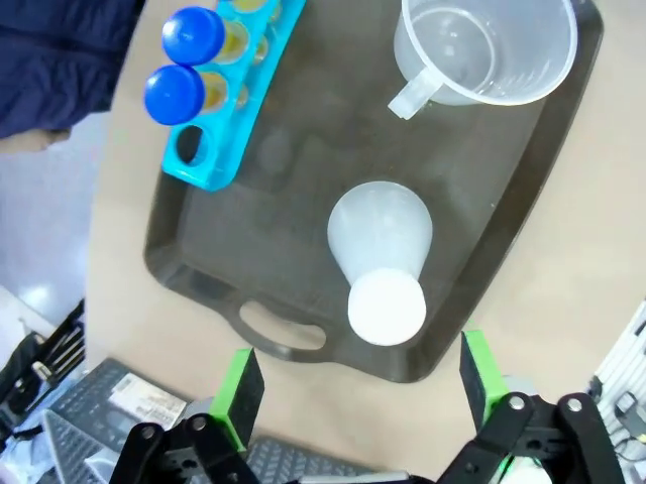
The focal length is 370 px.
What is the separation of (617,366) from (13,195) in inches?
92.74

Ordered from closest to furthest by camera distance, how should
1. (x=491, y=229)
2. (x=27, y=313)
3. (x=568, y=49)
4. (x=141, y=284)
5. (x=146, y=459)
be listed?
(x=146, y=459) → (x=568, y=49) → (x=491, y=229) → (x=141, y=284) → (x=27, y=313)

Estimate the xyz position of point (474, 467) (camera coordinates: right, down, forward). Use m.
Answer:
(0.036, 0.052, 0.071)

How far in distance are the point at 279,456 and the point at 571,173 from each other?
1.415 feet

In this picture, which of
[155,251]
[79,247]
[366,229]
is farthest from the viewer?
[79,247]

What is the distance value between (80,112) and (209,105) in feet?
1.010

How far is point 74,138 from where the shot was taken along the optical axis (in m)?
1.246

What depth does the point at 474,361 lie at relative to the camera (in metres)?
0.111

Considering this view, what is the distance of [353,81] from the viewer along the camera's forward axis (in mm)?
262

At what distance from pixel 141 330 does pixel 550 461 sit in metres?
0.409

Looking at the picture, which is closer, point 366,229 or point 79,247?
point 366,229

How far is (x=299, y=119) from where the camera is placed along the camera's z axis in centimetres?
27.7

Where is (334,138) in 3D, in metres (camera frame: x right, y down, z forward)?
(0.007, -0.086, 0.279)

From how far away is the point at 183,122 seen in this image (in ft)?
0.598

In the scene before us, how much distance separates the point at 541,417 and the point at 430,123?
0.770 ft

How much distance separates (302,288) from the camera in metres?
0.331

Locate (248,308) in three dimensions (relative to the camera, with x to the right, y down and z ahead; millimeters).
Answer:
(-73, 58, 344)

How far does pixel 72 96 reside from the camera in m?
0.334

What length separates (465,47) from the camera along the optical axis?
241mm

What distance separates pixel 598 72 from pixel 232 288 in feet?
1.300

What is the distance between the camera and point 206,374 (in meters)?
0.389

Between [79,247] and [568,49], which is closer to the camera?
[568,49]

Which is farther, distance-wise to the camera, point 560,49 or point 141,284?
point 141,284
